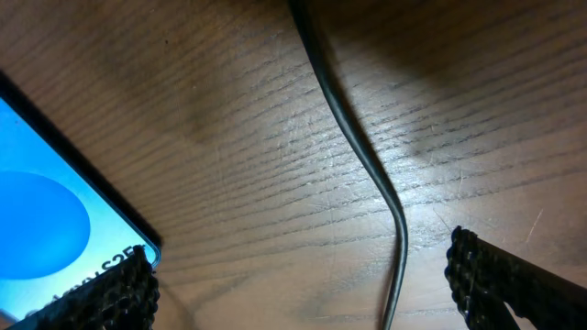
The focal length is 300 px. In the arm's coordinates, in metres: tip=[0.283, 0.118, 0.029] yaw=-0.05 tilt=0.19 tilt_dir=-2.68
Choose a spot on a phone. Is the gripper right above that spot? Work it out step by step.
Phone: pixel (71, 228)
Going straight down, the gripper lands at: (307, 195)
Gap right in the image: about -0.125 m
Gap up in the image: about -0.031 m
Image right, in the arm's axes = (cos(yaw), sin(yaw)) = (cos(-0.05), sin(-0.05)) = (0.999, -0.050)
Image up, in the arm's axes = (-sin(yaw), cos(yaw)) = (0.050, 0.999)
Move = gap right * image right + gap up * image up = -0.125 * (0.999, -0.050) + (-0.031) * (0.050, 0.999) = (-0.126, -0.025) m
New position = tip + move = (0.283, 0.118) + (-0.126, -0.025) = (0.157, 0.093) m
Distance to move = sqrt((-0.126)^2 + (-0.025)^2) = 0.128 m
Lined up (within 0.02 m)? 0.128 >= 0.02, so no
